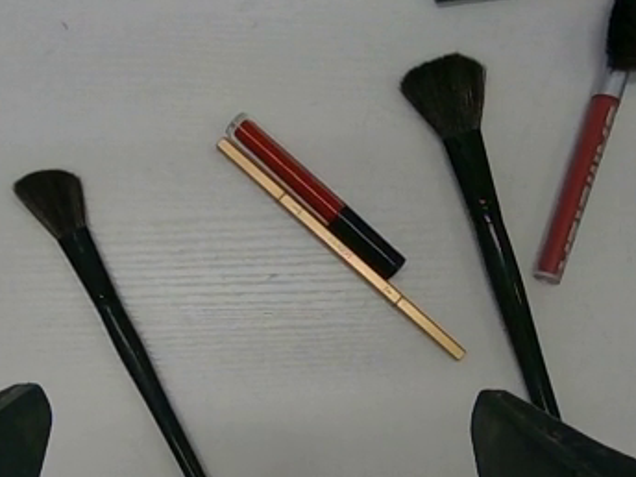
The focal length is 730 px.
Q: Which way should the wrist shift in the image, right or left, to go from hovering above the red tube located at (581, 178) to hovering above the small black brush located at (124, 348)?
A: left
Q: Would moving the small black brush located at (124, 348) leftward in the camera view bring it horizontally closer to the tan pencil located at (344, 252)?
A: no
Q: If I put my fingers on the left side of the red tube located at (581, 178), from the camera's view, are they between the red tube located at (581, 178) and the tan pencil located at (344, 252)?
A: yes
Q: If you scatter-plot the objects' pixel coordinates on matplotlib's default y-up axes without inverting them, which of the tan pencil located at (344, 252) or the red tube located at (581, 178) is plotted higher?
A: the tan pencil
